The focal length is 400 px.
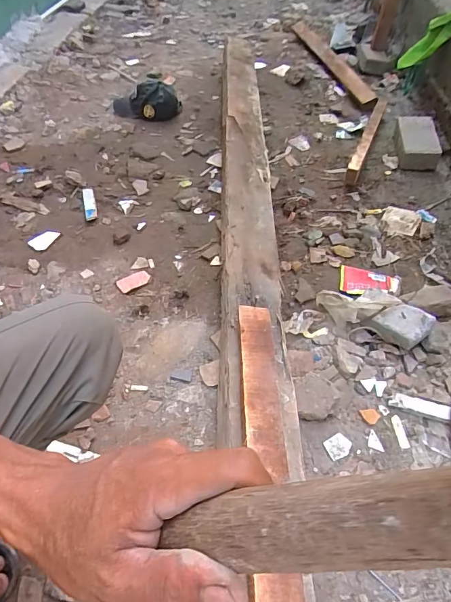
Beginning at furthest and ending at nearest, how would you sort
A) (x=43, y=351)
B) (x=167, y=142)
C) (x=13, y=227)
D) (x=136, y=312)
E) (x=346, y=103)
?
(x=346, y=103) → (x=167, y=142) → (x=13, y=227) → (x=136, y=312) → (x=43, y=351)

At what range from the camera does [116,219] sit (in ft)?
3.716

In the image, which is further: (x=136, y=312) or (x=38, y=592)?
(x=136, y=312)

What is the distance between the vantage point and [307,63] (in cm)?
185.3

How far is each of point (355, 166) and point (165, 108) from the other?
77.7 centimetres

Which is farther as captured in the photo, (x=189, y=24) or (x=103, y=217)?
(x=189, y=24)

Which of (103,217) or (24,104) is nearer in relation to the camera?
(103,217)

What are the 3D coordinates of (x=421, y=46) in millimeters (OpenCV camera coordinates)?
(664, -862, 1349)

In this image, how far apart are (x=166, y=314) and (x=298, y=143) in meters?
0.855

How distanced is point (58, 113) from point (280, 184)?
100.5 cm

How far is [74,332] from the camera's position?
0.448m

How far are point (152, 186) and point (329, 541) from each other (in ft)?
4.063

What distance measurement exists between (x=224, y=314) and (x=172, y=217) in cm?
47.3

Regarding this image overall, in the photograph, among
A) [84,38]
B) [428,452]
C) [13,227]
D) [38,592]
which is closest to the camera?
[38,592]

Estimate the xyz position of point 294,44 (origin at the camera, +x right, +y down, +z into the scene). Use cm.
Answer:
(35.4, -132.3, 204.8)

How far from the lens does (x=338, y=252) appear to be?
100.7 centimetres

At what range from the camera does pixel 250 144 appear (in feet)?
3.794

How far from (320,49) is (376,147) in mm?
791

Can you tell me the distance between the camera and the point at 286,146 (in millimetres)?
1391

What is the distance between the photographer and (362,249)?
1.020 metres

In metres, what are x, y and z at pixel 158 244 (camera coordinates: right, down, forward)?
(-0.176, -0.150, 1.046)

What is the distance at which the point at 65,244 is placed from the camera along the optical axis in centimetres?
104.9

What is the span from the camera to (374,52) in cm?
182.9
